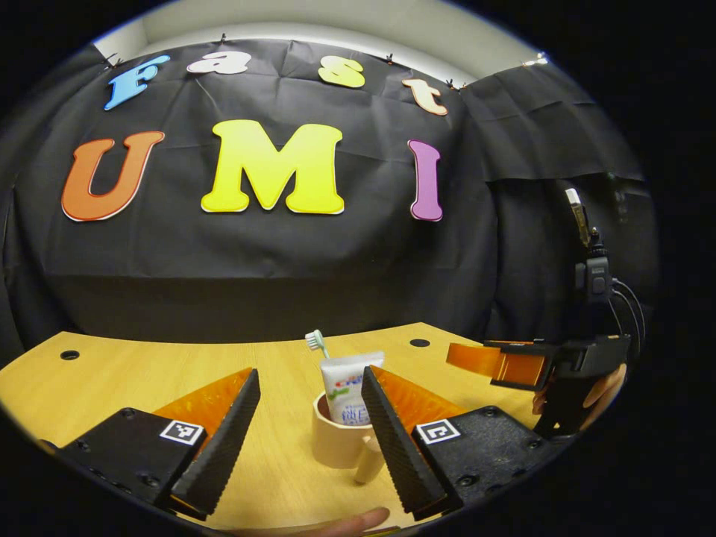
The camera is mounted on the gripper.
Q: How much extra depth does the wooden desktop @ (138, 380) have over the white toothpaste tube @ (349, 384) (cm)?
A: 6.9
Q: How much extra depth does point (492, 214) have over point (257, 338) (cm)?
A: 36.0
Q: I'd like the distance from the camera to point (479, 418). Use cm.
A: 6.9
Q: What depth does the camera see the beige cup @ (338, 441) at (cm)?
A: 15.2
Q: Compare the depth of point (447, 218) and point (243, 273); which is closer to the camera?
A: point (243, 273)
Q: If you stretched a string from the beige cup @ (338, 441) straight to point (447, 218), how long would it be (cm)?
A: 74.5
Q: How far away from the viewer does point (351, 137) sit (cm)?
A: 62.0
